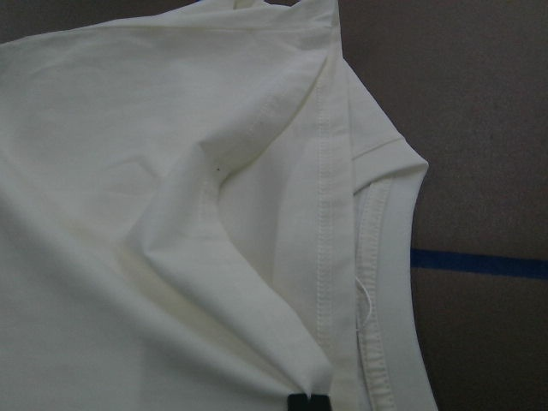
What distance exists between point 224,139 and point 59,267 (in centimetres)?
12.3

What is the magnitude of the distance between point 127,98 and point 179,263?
0.149 metres

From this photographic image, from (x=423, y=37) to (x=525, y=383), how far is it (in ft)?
0.706

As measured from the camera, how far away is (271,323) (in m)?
0.186

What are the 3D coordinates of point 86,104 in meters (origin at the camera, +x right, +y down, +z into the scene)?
(-0.141, -0.074, 0.296)

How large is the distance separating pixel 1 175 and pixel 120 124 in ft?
0.287

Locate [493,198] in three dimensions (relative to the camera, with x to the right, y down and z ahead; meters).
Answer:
(0.118, -0.003, 0.214)

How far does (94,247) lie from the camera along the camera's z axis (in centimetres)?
23.4

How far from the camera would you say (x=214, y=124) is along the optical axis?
0.271m

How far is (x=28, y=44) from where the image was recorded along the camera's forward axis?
327mm

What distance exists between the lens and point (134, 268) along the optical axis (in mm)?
221

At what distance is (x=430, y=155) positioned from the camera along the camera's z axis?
233 mm

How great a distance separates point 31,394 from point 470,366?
0.730 ft

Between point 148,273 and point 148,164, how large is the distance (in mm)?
80

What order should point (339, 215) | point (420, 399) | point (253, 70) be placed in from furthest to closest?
point (253, 70) → point (339, 215) → point (420, 399)

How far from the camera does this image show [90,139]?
11.06 inches

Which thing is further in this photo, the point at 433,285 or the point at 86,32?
the point at 86,32

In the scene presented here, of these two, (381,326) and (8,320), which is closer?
(381,326)

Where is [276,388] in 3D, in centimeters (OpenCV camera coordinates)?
(0.1, 8.0, 17.2)

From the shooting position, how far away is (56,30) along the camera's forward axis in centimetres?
35.6

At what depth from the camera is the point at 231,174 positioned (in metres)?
0.253

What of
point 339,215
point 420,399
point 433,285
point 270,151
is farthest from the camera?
point 270,151

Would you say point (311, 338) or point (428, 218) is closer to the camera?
point (311, 338)
